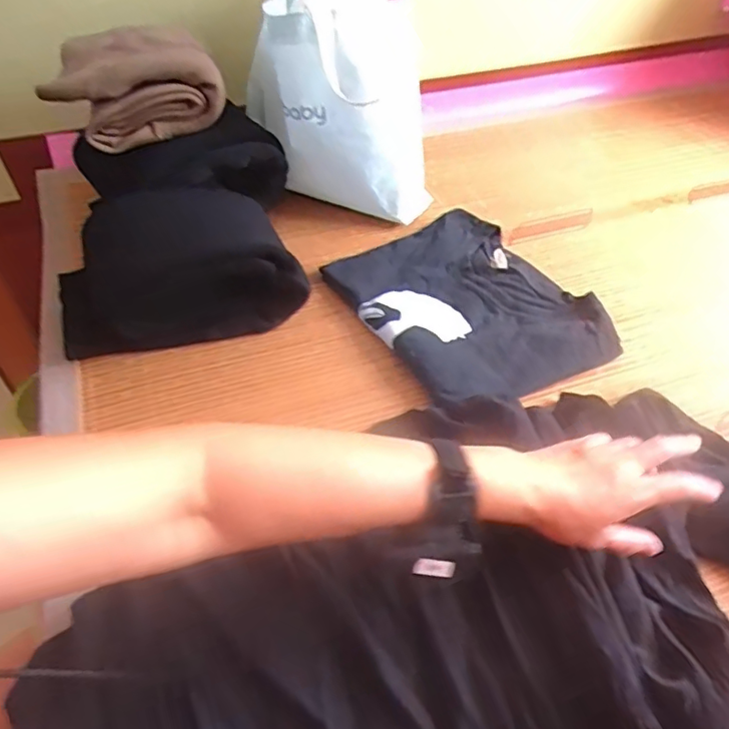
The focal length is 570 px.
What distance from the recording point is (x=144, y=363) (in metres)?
0.650

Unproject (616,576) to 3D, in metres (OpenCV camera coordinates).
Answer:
(0.200, 0.169, 0.457)

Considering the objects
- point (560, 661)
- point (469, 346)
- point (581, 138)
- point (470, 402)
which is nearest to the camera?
point (560, 661)

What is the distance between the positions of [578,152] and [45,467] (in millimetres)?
1032

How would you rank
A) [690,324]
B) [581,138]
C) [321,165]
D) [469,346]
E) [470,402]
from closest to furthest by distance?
[470,402], [469,346], [690,324], [321,165], [581,138]

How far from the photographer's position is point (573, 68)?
120.8 centimetres

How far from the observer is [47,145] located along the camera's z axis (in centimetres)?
86.2

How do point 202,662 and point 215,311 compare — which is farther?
point 215,311

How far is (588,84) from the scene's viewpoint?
1.191 metres

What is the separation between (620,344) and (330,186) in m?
0.460

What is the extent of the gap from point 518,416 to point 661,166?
698mm

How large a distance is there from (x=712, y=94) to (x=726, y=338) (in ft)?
2.733

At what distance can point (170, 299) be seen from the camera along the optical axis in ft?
2.003

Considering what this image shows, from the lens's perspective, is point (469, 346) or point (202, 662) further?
point (469, 346)

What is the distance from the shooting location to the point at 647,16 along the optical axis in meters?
1.176

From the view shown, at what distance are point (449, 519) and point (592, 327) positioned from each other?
1.272 ft

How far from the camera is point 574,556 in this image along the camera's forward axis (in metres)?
0.449

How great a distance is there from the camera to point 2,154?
2.808 feet

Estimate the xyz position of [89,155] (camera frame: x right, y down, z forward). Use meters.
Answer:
(-0.338, -0.257, 0.707)

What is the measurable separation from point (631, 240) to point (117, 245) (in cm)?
70.9

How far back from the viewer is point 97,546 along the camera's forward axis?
0.272 m

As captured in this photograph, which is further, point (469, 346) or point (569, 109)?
point (569, 109)

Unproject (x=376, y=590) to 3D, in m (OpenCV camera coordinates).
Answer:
(0.009, 0.176, 0.448)
